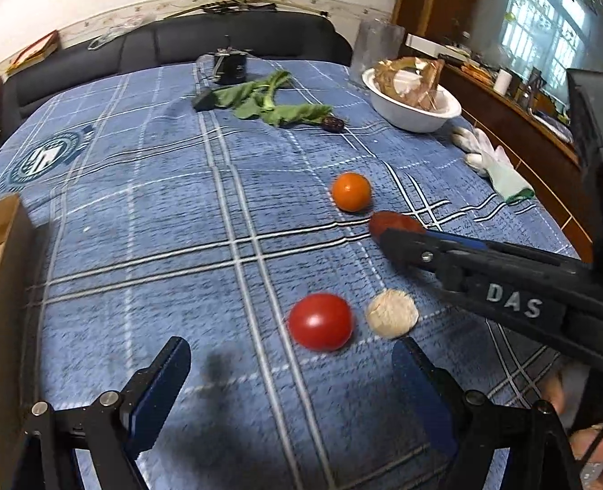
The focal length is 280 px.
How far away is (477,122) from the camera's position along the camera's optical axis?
0.652 metres

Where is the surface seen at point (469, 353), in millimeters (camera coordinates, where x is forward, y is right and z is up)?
(145, 109, -68)

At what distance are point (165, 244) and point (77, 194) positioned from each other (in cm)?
12.2

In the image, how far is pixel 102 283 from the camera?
5.60 inches

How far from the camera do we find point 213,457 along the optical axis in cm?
9.4

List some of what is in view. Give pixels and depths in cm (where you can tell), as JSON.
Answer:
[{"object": "pale beige lumpy ball", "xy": [392, 312], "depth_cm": 14.3}, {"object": "brown cardboard tray", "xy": [5, 284]}, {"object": "shiny red tomato", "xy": [320, 321], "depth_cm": 12.5}, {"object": "blue plaid tablecloth", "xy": [158, 230], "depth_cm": 17.5}]

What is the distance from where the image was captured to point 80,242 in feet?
0.518

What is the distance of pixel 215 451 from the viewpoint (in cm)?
9.6

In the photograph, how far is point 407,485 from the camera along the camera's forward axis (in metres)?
0.091

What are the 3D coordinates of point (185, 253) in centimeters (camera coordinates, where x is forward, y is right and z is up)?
(16.6, -7.4, -0.5)

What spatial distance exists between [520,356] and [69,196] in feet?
1.308

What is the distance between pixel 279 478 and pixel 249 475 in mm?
14

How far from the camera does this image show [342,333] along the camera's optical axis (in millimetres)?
127

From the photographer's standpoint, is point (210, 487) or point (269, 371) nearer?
point (210, 487)

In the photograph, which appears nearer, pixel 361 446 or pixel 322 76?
pixel 361 446

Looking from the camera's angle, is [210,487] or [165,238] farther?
[165,238]

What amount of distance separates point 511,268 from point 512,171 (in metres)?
0.330

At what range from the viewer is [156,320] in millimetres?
135
